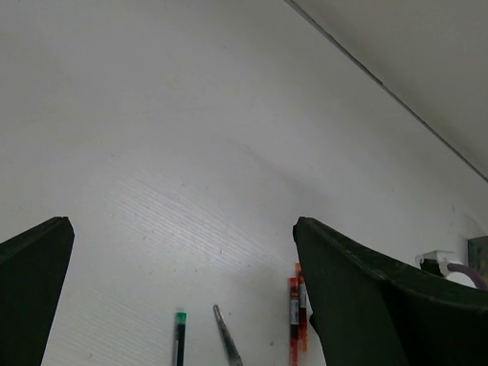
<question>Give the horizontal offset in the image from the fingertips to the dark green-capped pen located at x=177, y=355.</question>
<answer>left by 1.6 centimeters</answer>
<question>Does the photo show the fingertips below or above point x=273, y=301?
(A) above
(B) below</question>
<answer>(A) above</answer>
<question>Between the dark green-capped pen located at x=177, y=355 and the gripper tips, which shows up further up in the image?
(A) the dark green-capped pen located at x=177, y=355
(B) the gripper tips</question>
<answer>(B) the gripper tips</answer>
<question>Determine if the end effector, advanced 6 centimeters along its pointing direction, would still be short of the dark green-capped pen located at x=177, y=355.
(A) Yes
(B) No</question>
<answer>(B) No</answer>
